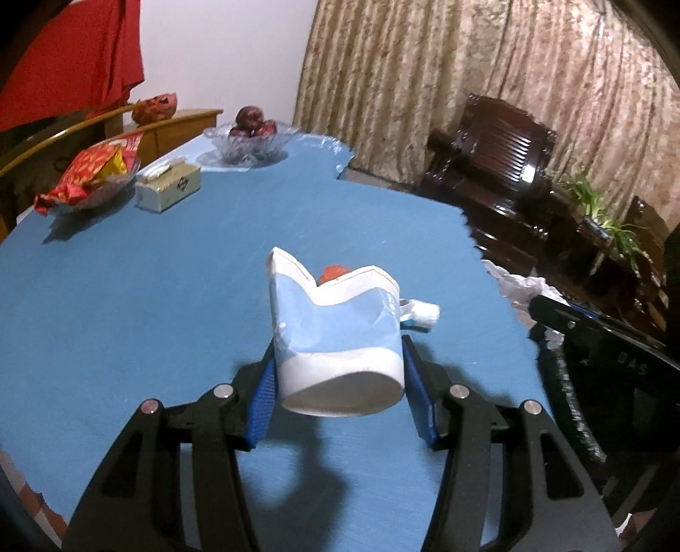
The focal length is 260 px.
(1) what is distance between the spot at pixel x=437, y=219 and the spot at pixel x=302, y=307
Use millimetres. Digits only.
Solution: 464
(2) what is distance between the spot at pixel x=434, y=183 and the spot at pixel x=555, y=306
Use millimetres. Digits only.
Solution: 1283
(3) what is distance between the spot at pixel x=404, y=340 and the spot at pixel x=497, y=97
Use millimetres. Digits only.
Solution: 2127
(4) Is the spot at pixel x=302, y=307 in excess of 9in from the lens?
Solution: No
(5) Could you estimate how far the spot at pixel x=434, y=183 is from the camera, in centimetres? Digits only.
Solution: 125.4
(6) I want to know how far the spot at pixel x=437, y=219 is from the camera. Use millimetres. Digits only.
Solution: 497
